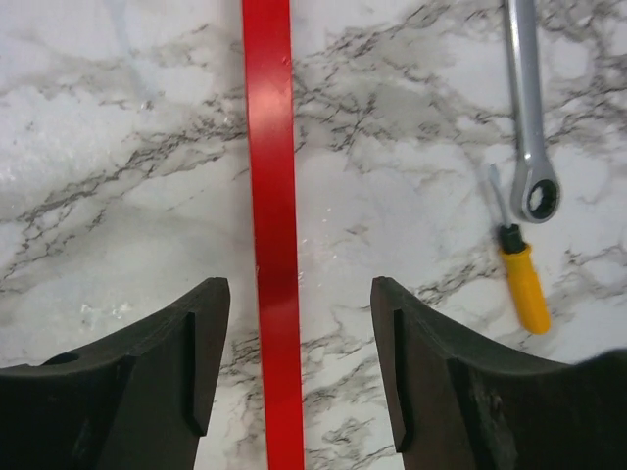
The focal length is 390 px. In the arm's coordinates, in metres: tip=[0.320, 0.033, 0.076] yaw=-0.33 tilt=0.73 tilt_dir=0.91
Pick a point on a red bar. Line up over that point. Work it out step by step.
Red bar: at (266, 19)
Where the gripper would land: (282, 266)
Gap right in the image ≈ -0.005 m
Gap up in the image ≈ 0.106 m
Image right, in the arm's axes = (cos(yaw), sin(yaw)) = (cos(-0.33), sin(-0.33)) = (0.946, -0.324)
Image up, in the arm's axes = (-sin(yaw), cos(yaw)) = (0.324, 0.946)
Move = gap right × image right + gap up × image up = -0.005 × (0.946, -0.324) + 0.106 × (0.324, 0.946) = (0.030, 0.102) m
Goal = tip + move = (0.320, 0.033) + (0.030, 0.102) = (0.350, 0.135) m
Distance to move = √(0.030² + 0.102²) = 0.106 m
Lined up before moving (within 0.02 m)? 0.106 ≥ 0.02, so no
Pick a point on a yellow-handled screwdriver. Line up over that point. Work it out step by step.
Yellow-handled screwdriver: at (523, 281)
Where the gripper would land: (282, 266)
Gap right in the image ≈ 0.167 m
Gap up in the image ≈ -0.031 m
Image right, in the arm's axes = (cos(yaw), sin(yaw)) = (cos(-0.33), sin(-0.33)) = (0.946, -0.324)
Image up, in the arm's axes = (-sin(yaw), cos(yaw)) = (0.324, 0.946)
Move = gap right × image right + gap up × image up = 0.167 × (0.946, -0.324) + (-0.031) × (0.324, 0.946) = (0.148, -0.083) m
Goal = tip + move = (0.320, 0.033) + (0.148, -0.083) = (0.468, -0.050) m
Distance to move = √(0.148² + (-0.083)²) = 0.170 m
Lined up before moving (within 0.02 m)? 0.170 ≥ 0.02, so no
